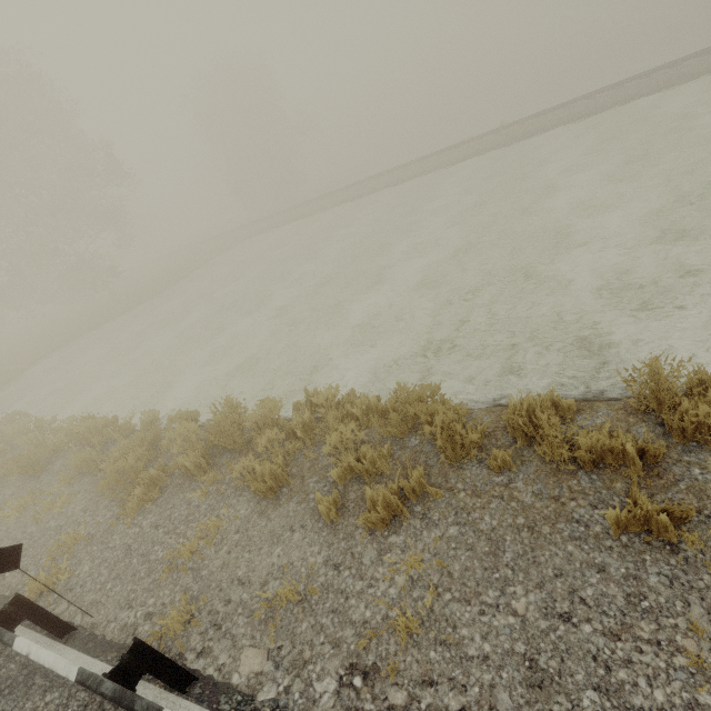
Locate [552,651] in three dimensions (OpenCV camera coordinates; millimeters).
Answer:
(1390, 2087, 2506)

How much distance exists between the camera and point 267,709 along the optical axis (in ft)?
9.08

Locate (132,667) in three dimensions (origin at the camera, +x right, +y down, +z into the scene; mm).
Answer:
(-1677, 2345, 2676)

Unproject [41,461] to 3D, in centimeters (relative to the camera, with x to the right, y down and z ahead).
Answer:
(-689, 233, 781)

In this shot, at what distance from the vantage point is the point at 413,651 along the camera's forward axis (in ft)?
9.16

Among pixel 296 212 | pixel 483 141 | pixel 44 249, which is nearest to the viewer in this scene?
pixel 44 249

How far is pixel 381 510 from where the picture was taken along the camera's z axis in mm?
3750

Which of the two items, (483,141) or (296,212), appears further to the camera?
(296,212)

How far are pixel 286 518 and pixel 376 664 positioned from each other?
1.89 metres

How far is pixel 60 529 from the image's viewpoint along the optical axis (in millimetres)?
5824

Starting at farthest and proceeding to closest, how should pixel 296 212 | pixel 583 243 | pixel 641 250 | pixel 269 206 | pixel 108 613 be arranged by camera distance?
pixel 269 206, pixel 296 212, pixel 583 243, pixel 641 250, pixel 108 613

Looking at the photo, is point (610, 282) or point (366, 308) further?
point (366, 308)

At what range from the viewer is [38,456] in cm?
776

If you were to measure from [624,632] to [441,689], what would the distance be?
4.38ft

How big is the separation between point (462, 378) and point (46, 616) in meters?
6.17

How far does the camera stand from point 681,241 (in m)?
7.35

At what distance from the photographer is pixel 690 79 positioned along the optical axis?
65.3ft

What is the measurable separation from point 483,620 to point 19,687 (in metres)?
4.60

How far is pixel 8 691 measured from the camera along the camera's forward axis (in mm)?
3555

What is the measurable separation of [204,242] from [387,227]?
29985mm

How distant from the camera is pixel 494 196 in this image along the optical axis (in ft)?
53.6

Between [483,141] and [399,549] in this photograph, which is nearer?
[399,549]

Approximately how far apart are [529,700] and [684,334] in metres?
5.28
